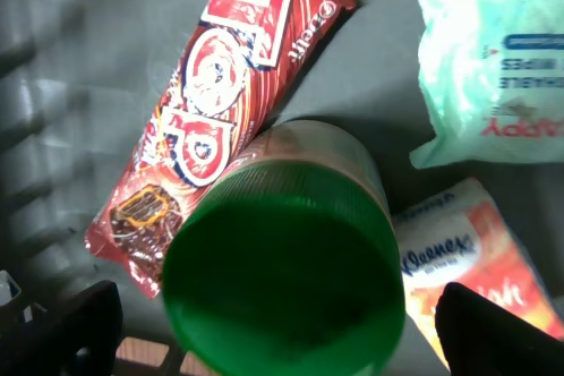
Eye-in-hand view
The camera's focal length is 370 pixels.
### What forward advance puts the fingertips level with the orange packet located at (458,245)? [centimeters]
5 cm forward.

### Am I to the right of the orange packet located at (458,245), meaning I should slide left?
No.

